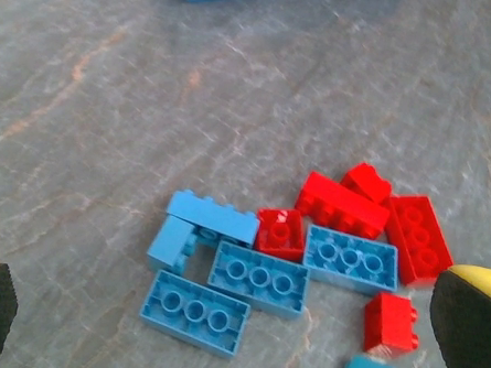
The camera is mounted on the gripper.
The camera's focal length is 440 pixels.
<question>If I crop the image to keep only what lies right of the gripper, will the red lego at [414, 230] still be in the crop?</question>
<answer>yes</answer>
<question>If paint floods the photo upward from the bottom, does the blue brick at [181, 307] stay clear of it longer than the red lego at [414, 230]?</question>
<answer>no</answer>
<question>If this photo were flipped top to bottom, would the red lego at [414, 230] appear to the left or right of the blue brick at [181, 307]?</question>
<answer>right</answer>
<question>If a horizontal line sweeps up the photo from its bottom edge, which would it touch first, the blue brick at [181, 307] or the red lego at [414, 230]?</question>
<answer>the blue brick</answer>
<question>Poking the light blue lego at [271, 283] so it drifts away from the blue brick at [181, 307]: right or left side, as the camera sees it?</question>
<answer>left</answer>
